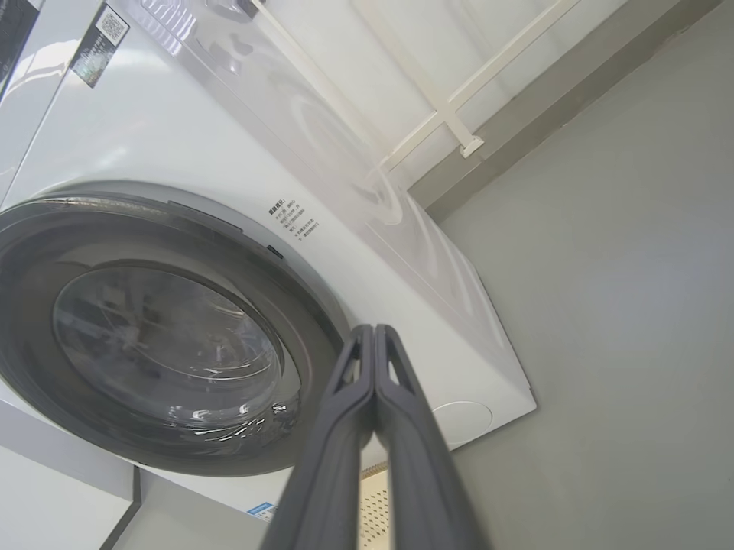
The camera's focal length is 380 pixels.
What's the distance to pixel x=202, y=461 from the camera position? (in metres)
0.57 m

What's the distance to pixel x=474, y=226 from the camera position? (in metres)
1.10 m

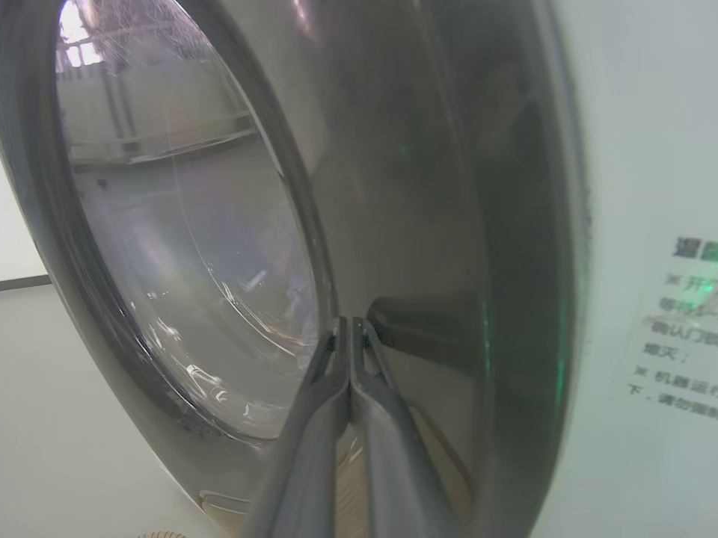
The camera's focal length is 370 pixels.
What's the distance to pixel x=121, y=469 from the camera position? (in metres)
0.62 m

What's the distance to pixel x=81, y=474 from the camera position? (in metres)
0.60 m

